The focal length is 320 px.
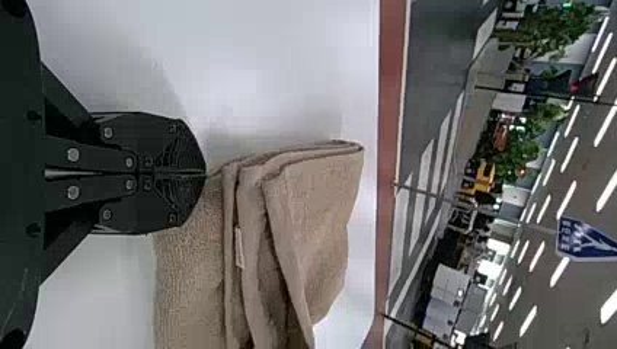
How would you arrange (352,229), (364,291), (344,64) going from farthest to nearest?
(364,291) > (352,229) > (344,64)

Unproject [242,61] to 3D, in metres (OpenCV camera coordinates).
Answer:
(-0.048, -0.081, 0.229)

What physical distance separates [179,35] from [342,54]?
0.185m

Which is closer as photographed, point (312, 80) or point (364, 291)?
point (312, 80)

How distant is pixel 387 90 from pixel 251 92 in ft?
8.848

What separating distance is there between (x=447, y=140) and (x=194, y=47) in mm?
5918

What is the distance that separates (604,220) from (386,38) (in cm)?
546.7

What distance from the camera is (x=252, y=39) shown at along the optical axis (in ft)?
0.757

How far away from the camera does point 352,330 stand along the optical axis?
67.3cm

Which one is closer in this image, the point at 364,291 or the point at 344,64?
the point at 344,64

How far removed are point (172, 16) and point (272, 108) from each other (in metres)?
0.106

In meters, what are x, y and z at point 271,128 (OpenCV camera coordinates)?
(-0.032, -0.039, 0.274)

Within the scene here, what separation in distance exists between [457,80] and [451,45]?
1.059 m

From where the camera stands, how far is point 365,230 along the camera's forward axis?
55.0 cm

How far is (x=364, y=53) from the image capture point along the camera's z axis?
0.367m

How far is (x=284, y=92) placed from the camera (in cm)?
27.5

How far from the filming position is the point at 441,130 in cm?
492.5

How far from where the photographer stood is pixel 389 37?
8.150ft

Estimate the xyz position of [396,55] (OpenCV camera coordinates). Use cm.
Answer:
(75.7, -101.1, 270.6)

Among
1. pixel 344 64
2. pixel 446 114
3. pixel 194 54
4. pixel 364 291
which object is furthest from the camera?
pixel 446 114

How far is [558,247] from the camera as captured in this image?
2.582 m

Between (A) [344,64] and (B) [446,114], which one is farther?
(B) [446,114]

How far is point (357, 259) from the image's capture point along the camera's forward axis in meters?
0.552
